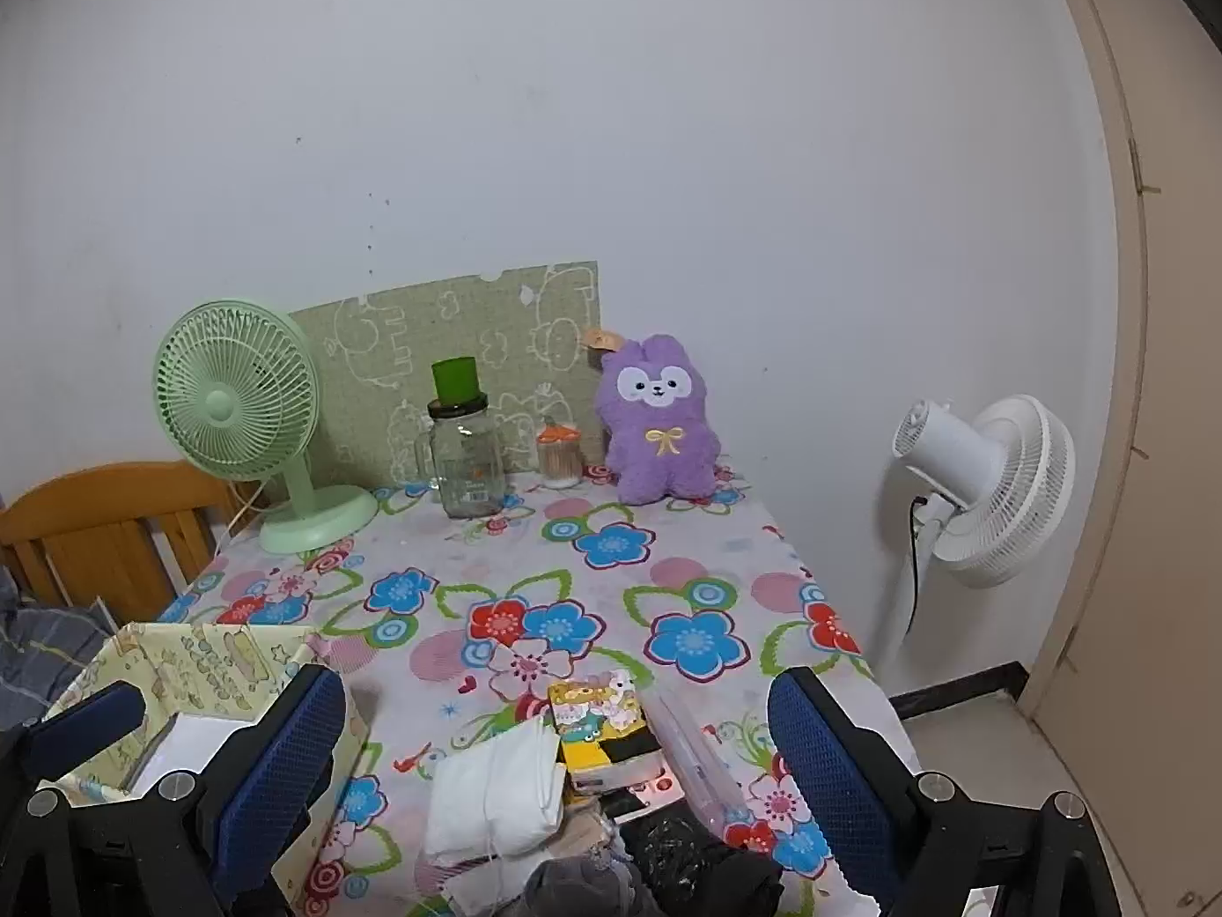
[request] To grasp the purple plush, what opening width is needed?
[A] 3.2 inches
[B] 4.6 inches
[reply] B
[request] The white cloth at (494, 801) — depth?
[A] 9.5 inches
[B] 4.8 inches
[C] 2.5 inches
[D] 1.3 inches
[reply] A
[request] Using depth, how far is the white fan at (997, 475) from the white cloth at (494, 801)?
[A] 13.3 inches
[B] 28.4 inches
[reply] B
